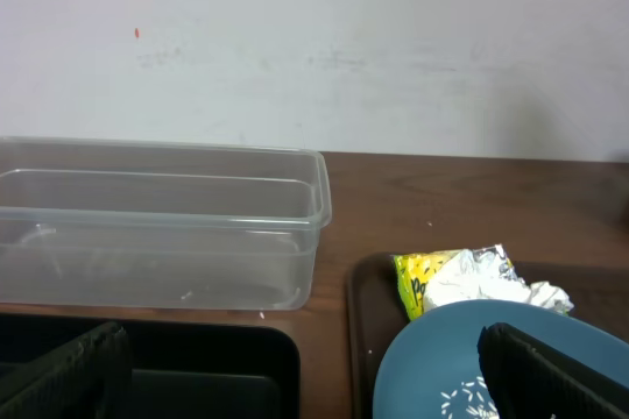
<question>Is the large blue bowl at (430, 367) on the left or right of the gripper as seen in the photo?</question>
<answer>right</answer>
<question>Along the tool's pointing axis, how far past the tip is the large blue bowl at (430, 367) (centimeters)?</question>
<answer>11.3</answer>
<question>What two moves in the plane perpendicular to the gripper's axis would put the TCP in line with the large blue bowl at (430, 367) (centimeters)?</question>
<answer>right: 8.7, down: 13.7</answer>
